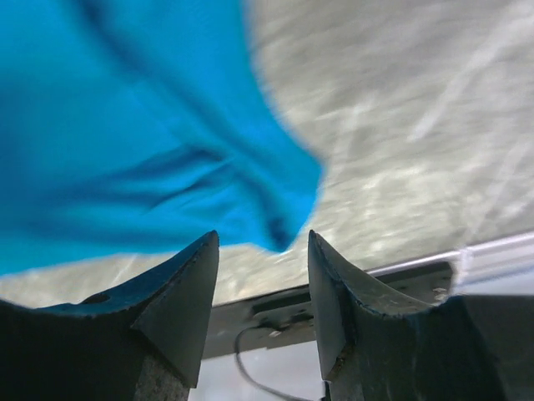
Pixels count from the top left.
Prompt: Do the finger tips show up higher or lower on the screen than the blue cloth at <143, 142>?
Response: The finger tips are lower in the 2D image.

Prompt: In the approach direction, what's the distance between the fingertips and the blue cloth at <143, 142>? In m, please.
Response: Still 0.059 meters.

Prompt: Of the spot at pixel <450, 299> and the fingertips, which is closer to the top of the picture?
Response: The fingertips are nearer the top of the picture than the spot at pixel <450, 299>.

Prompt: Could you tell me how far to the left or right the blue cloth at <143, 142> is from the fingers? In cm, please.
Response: Best guess: 6.7 centimeters to the left.

